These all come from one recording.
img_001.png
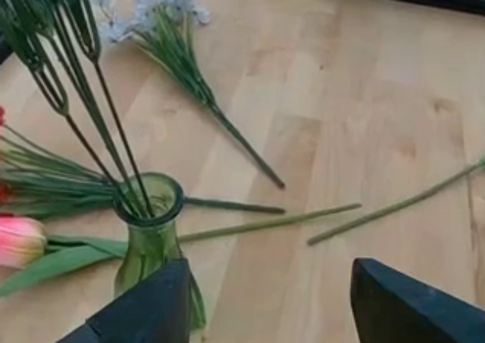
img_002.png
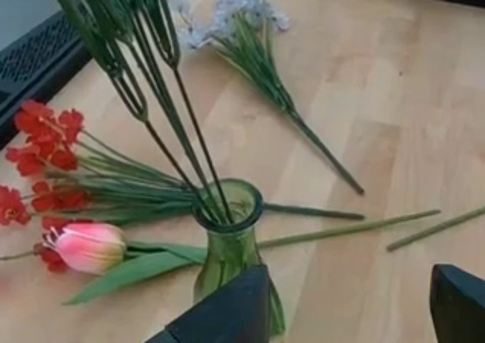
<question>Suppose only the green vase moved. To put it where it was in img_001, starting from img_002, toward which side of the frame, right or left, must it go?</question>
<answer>Left</answer>
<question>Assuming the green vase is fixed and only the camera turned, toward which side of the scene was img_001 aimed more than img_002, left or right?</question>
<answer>Right</answer>
